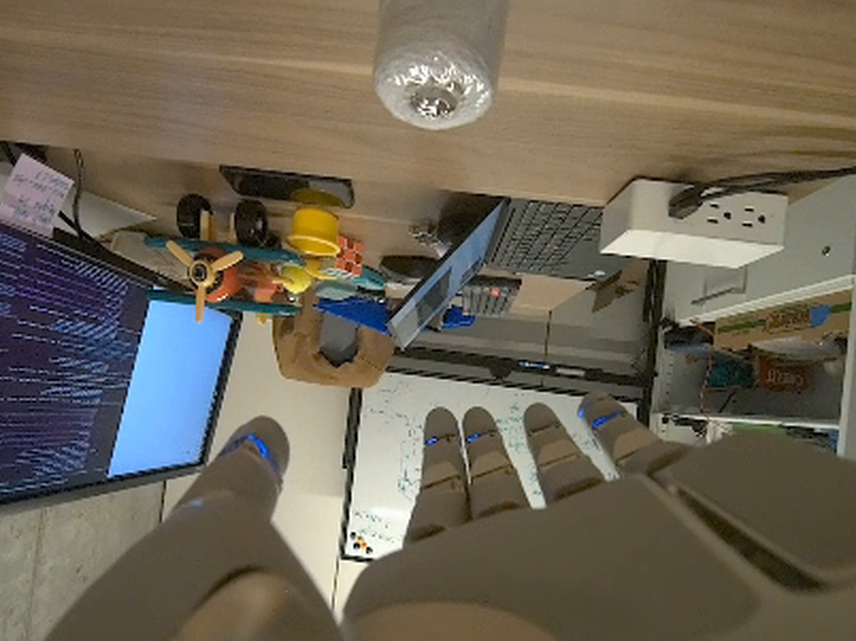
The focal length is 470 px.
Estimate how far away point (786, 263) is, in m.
1.34
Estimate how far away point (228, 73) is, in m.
0.35
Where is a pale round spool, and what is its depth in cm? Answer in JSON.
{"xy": [435, 47], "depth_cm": 16.3}
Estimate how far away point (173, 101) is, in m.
0.39
